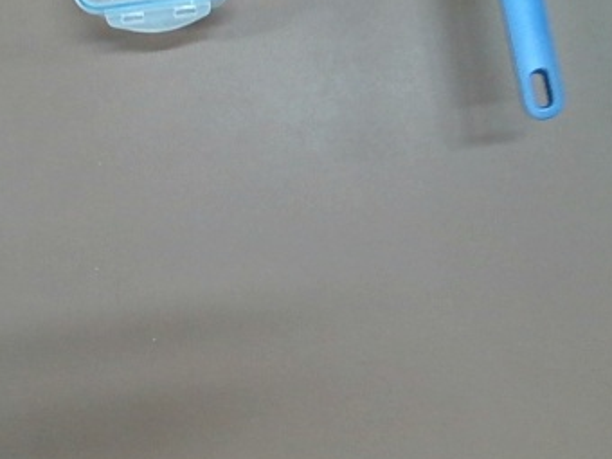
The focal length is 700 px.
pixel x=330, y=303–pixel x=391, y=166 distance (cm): 13.2
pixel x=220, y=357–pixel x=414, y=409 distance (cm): 18.3
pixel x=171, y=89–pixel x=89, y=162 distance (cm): 9.8
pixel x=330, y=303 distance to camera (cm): 63.0
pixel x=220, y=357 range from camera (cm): 62.4
